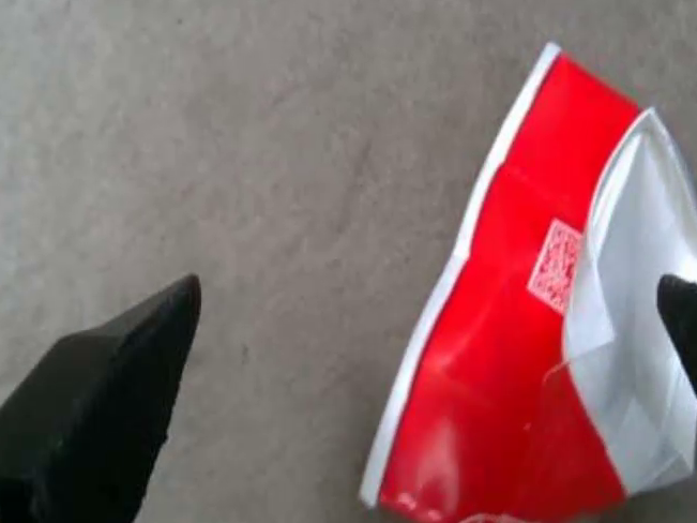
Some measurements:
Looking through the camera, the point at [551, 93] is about 20.9 cm away.
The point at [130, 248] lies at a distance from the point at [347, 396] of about 10.4 cm.
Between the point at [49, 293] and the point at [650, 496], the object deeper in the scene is the point at [49, 293].
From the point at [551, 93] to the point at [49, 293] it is 21.5 cm.
